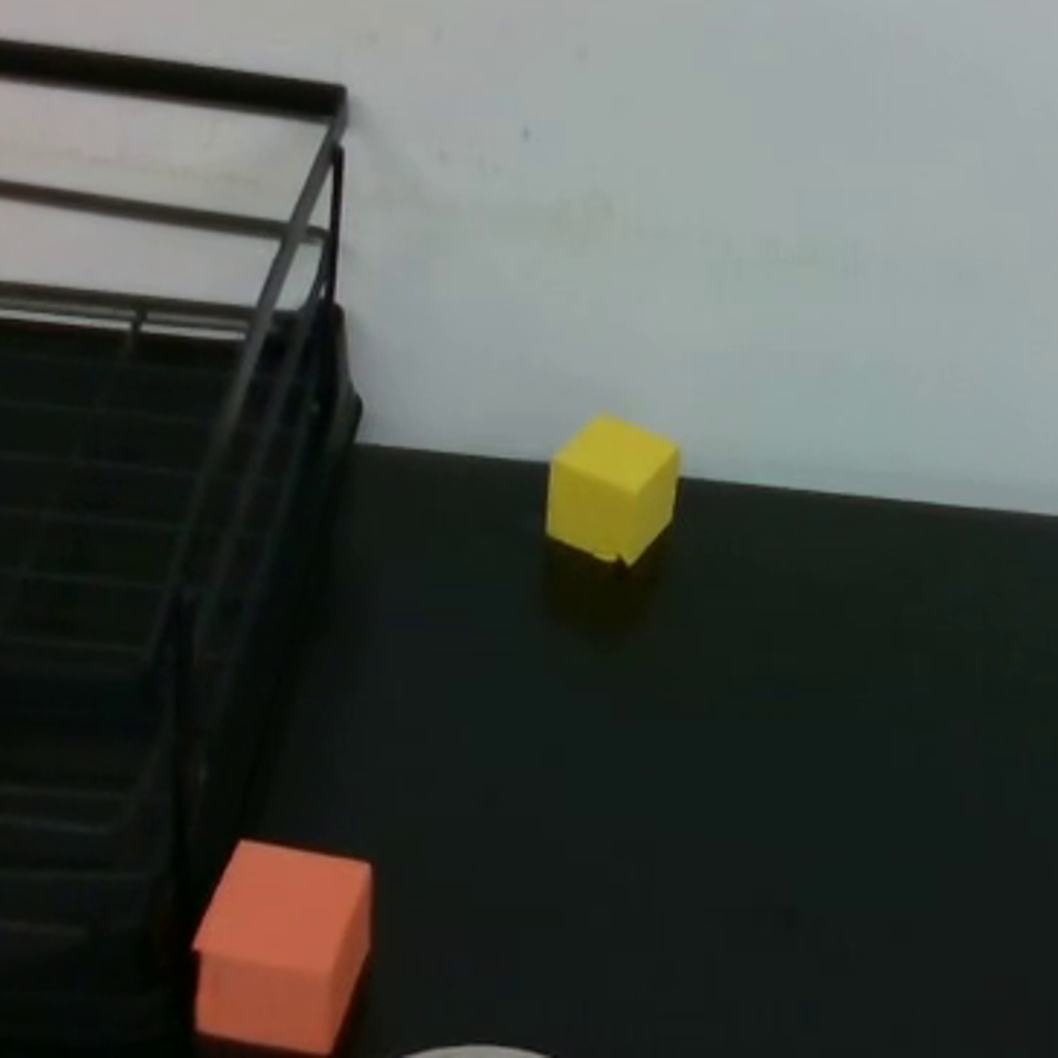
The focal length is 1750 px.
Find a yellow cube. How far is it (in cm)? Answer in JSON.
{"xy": [618, 473], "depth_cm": 64.0}
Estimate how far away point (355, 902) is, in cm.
46.8
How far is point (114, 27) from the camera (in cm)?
61.7
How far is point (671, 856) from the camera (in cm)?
54.5
